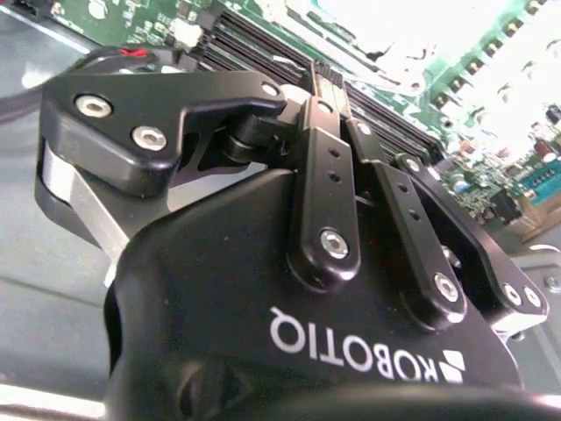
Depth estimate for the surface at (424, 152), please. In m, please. About 0.197 meters
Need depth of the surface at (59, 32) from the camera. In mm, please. About 158 millimeters
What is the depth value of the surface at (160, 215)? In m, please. About 0.072 meters
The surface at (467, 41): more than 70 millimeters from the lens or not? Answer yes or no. Yes
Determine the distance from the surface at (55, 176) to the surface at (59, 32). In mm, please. About 123 millimeters
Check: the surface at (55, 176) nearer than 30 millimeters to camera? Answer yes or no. No
